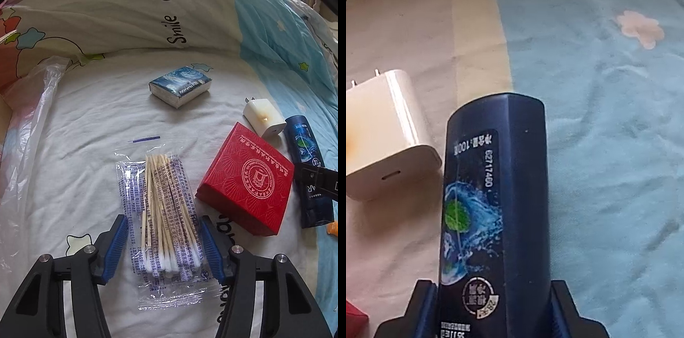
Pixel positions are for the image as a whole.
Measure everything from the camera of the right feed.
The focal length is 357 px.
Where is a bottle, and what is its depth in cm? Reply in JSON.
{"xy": [495, 286], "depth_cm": 9.9}
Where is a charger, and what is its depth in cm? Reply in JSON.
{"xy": [382, 135], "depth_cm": 13.0}
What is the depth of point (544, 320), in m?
0.100
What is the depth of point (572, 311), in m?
0.096
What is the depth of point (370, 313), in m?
0.132
